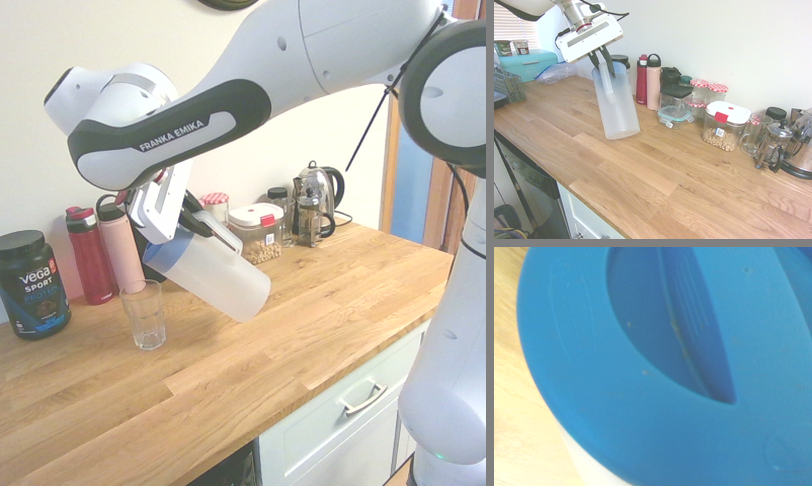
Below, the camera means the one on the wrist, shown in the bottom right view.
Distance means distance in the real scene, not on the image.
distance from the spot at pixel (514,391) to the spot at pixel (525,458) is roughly 8.2 centimetres
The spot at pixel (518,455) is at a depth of 36.9 centimetres.
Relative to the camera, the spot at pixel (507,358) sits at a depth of 32.9 centimetres.
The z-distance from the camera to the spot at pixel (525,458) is 37.4 centimetres.
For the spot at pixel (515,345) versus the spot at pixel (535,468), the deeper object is the spot at pixel (535,468).
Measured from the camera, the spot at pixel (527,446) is 37.0 centimetres away.
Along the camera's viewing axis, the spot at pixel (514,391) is 34.3 centimetres out.
